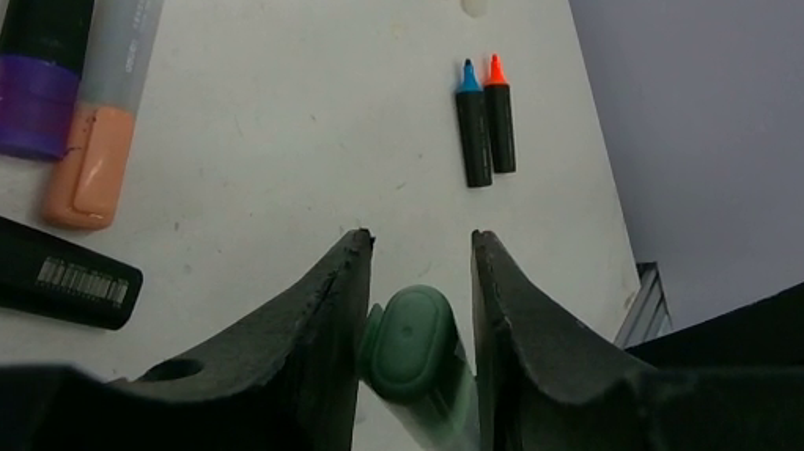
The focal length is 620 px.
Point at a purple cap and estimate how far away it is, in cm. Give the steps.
Pixel: (32, 93)
Edges: (20, 155), (39, 60)
Apparent span = √((39 - 20)² + (155 - 60)²) = 97 px
Physical span ≈ 3.4 cm
Depth = focal length · physical span / apparent span = 620 · 3.4 / 97 = 21.7 cm
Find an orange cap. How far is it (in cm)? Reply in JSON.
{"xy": [496, 77], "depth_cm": 51.2}
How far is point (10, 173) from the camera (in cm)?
21.5
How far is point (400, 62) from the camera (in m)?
0.422
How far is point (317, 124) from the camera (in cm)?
34.6
